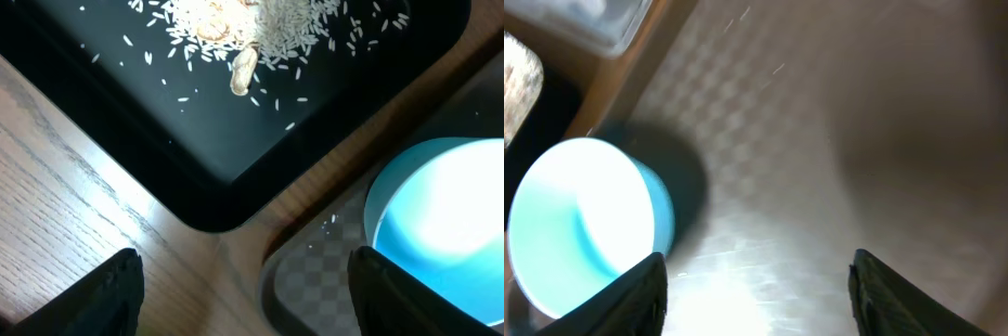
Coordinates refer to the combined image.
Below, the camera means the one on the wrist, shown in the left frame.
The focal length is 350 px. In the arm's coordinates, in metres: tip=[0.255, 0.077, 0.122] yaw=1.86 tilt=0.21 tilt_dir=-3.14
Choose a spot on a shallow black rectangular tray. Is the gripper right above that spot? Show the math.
Shallow black rectangular tray: pixel (111, 87)
Going straight down, the gripper lands at: (229, 143)
Gap right in the picture ≈ -0.070 m
Gap up in the picture ≈ 0.035 m
Picture right, in the arm's axes = (cos(yaw), sin(yaw)) = (cos(1.86), sin(1.86)) = (-0.285, 0.958)
Picture up, in the arm's axes = (-sin(yaw), cos(yaw)) = (-0.958, -0.285)
Move = gap right × picture right + gap up × picture up = -0.070 × (-0.285, 0.958) + 0.035 × (-0.958, -0.285) = (-0.014, -0.077) m
Target = tip + move = (0.255, 0.077) + (-0.014, -0.077) = (0.241, 0.000) m
Distance to move = √((-0.014)² + (-0.077)²) = 0.078 m
Lined up (within 0.02 m)? 0.078 ≥ 0.02, so no
